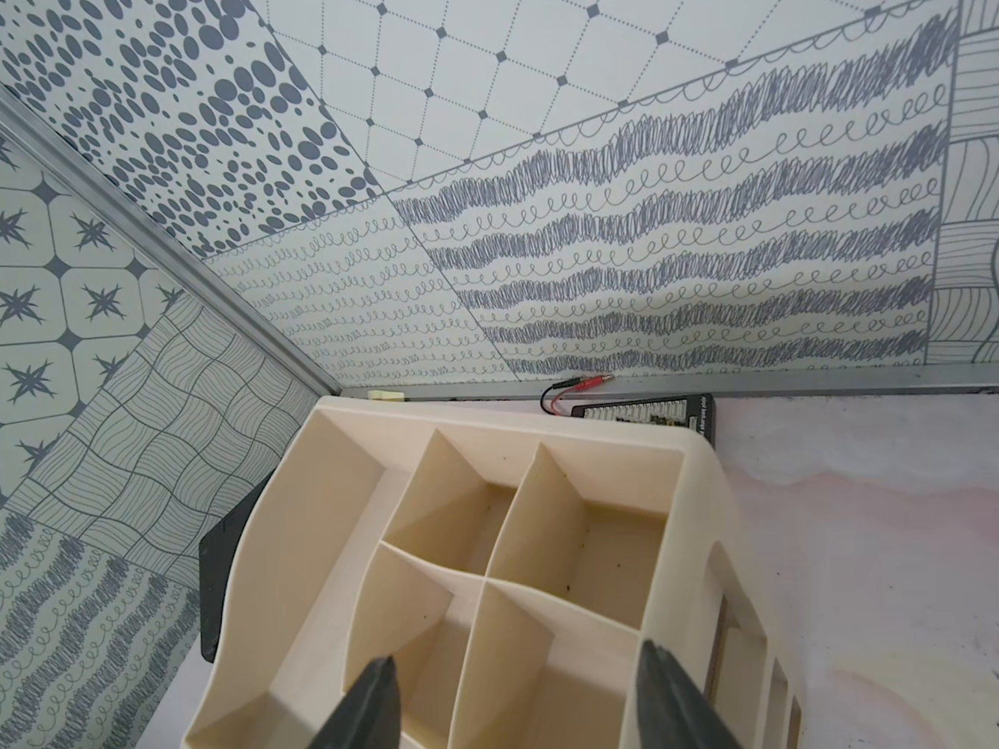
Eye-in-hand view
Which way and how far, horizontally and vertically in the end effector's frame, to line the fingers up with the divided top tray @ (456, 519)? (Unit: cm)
left: 2.6 centimeters and down: 5.8 centimeters
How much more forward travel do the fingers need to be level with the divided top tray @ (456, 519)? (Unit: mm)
about 115 millimeters
